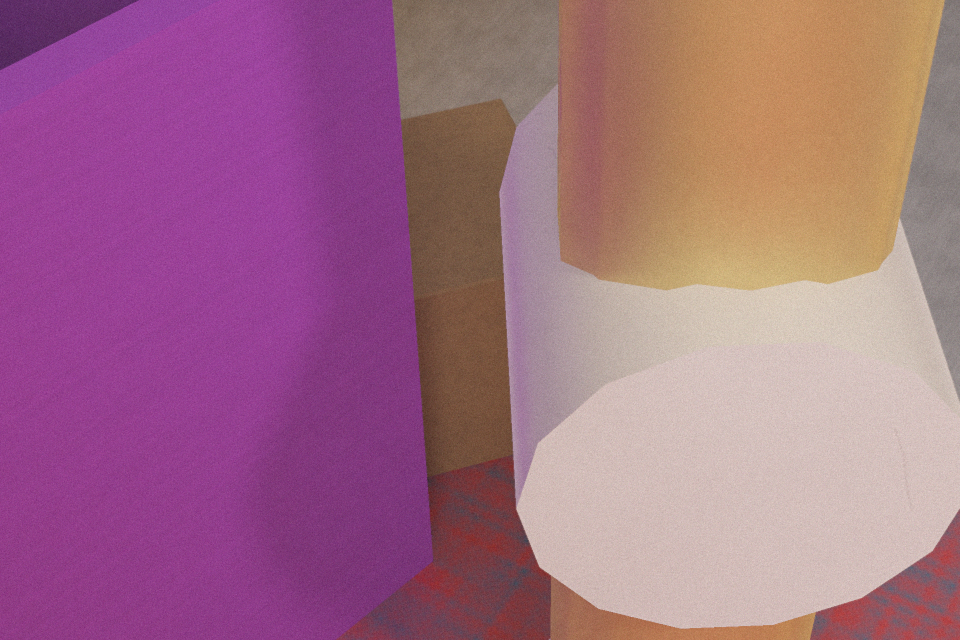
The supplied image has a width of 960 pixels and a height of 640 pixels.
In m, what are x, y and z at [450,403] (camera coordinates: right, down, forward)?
(-0.009, 0.025, 0.483)

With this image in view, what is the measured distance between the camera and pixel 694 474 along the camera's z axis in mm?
251

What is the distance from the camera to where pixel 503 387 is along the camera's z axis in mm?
485

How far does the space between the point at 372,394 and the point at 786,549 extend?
0.546ft

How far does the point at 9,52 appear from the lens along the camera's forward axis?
0.483m

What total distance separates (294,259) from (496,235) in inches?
4.56

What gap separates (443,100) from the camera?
186.9 centimetres

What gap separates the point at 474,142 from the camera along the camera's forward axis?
19.56 inches

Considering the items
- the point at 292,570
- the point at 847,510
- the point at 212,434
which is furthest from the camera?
the point at 292,570

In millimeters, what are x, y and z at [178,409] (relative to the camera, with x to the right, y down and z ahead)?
(-68, 20, 357)

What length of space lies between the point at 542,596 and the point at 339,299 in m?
0.136

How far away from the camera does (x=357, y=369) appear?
1.314 feet

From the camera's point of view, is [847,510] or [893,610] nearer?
[847,510]

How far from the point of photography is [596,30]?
0.221 meters

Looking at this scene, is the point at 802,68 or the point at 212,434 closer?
the point at 802,68

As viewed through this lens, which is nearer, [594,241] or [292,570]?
[594,241]

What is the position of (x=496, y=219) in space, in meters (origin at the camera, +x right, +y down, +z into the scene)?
(0.005, -0.030, 0.471)

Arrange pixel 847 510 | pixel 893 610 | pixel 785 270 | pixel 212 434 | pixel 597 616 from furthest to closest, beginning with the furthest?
pixel 893 610, pixel 212 434, pixel 597 616, pixel 847 510, pixel 785 270

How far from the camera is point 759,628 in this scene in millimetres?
306

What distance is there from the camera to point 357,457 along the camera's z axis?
1.381ft

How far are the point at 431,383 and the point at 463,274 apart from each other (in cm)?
3.9

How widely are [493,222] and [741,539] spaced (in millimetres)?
220

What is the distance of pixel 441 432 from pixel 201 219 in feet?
0.573
